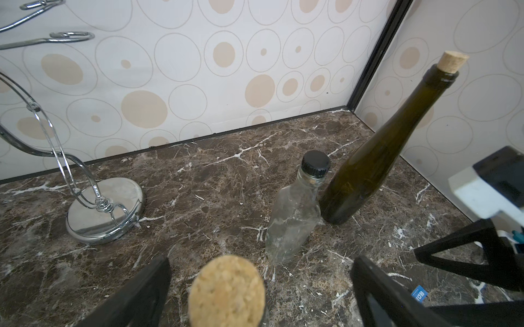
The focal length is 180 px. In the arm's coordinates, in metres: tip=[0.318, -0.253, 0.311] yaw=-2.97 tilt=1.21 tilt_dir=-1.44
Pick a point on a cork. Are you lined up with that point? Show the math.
Cork: at (227, 292)
Going straight down, the gripper lands at: (242, 318)
Gap right in the image ~ -0.013 m
Gap up in the image ~ -0.017 m (measured in the arm's xy plane; from this camera angle, the point appears above the landing spot)
Image right, in the arm's axes = (cos(yaw), sin(yaw)) = (cos(-2.97), sin(-2.97)) = (-0.985, -0.171)
Image up, in the arm's axes = (-sin(yaw), cos(yaw)) = (0.171, -0.985)
Move = gap right * image right + gap up * image up = -0.013 * (-0.985, -0.171) + (-0.017) * (0.171, -0.985) = (0.010, 0.019) m
New position = tip + move = (0.318, -0.253) + (0.010, 0.019) = (0.328, -0.234) m
Length of the move = sqrt(0.010**2 + 0.019**2) = 0.021 m
Lined up (within 0.02 m)? 0.021 >= 0.02, so no
